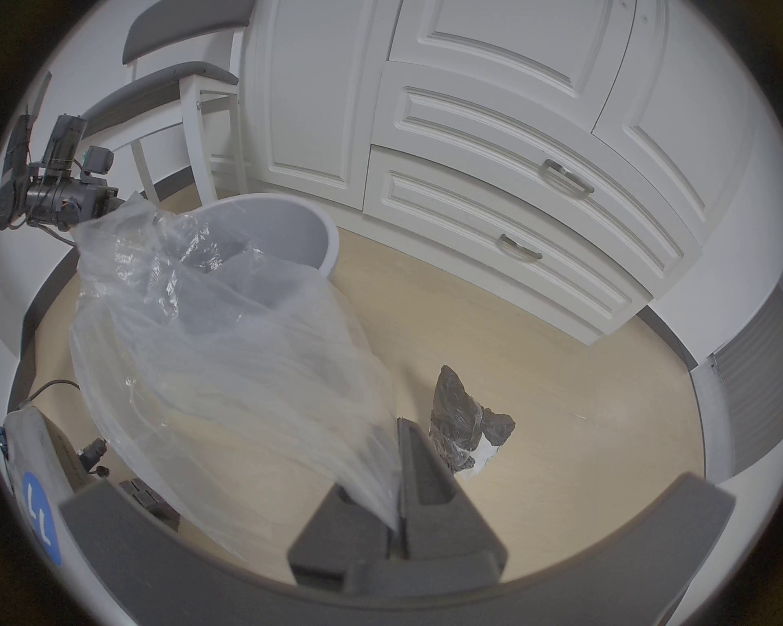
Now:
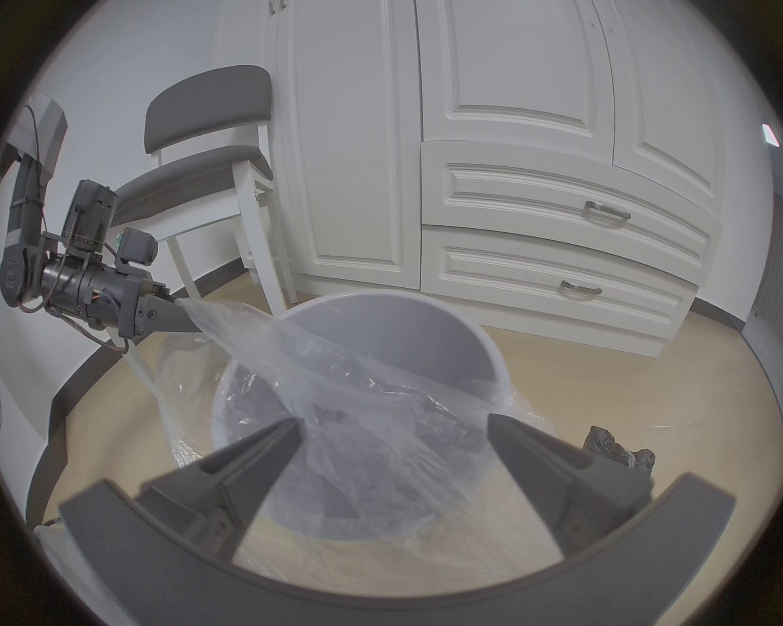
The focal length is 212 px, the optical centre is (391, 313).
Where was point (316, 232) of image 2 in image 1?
[273, 138]
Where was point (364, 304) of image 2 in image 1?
[265, 207]
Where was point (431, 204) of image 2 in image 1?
[382, 125]
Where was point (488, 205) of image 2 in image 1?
[440, 137]
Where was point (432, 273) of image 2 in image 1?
[375, 196]
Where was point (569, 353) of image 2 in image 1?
[494, 309]
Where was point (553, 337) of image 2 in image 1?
[485, 289]
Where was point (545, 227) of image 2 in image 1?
[496, 174]
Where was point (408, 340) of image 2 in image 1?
[298, 245]
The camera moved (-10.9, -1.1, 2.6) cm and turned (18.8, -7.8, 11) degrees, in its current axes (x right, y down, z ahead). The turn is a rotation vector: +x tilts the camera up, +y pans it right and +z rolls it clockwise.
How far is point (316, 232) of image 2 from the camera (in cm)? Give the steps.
Match in image 1: (273, 138)
Lens distortion: too large to triangulate
Depth by eye ~ 59.1 cm
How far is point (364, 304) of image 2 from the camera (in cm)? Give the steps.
Match in image 1: (265, 207)
Lens distortion: too large to triangulate
Depth by eye ~ 24.8 cm
